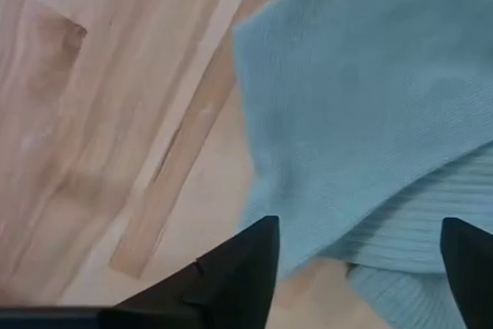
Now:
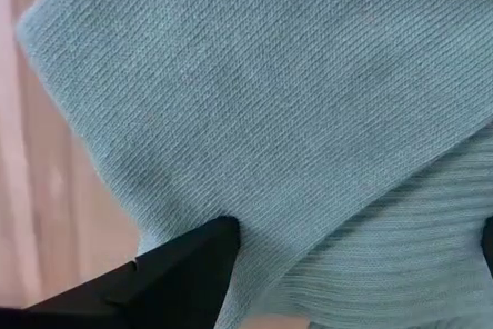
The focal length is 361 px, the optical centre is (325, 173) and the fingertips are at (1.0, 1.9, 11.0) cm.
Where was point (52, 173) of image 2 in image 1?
[206, 106]
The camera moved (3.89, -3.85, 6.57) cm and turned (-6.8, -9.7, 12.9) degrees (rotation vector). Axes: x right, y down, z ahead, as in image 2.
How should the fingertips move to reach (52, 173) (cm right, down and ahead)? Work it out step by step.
In image 1: (206, 106)
Lens distortion: small
Corrected for the turn = (206, 106) rotated by (6.8, 9.7, -12.9) degrees = (252, 86)
Disparity in x = 252 - 52 = 200 px
Pixels from centre = 252 - 325 = -73 px
Depth = (focal length · move right - pixels from centre · move ahead) / disparity = (361 · 3.89 - (-73) · 6.57) / 200 = (1404.29 - (-479.61)) / 200 = 1883.9 / 200 = 9.4 cm
Right of the camera = (x - centre x) · depth / focal length = (52 - 325) · 9.4 / 361 = -7.1 cm
Down from the camera = (y - centre y) · depth / focal length = (173 - 173) · 9.4 / 361 = 0.0 cm
From the fingertips = (right, down, depth) - fingertips = (-7.1, 0.0, 9.4) - (1.0, 1.9, 11.0) = (-8.1, -1.9, -1.6) cm
Between the fingers? no
